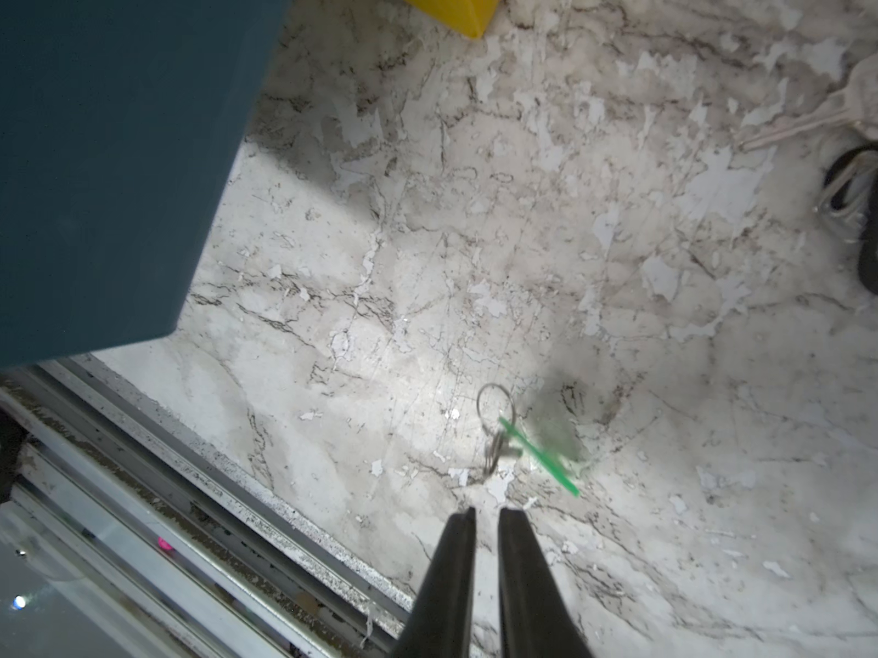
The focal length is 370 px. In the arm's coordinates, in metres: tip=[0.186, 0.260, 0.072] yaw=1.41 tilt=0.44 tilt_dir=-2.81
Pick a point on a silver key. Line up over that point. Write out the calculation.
Silver key: pixel (860, 106)
Going straight down, the gripper lands at: (512, 438)
Error right in the picture ≈ 0.114 m
Error up in the picture ≈ 0.118 m
Picture right, in the arm's axes = (cos(yaw), sin(yaw)) = (cos(1.41), sin(1.41)) = (0.160, 0.987)
Picture up, in the arm's axes = (-sin(yaw), cos(yaw)) = (-0.987, 0.160)
Move = error right × picture right + error up × picture up = 0.114 × (0.160, 0.987) + 0.118 × (-0.987, 0.160) = (-0.098, 0.131) m
New position = tip + move = (0.186, 0.260) + (-0.098, 0.131) = (0.088, 0.391) m
Distance to move = √((-0.098)² + 0.131²) = 0.164 m
Already lined up (within 0.02 m)? 0.164 ≥ 0.02, so no
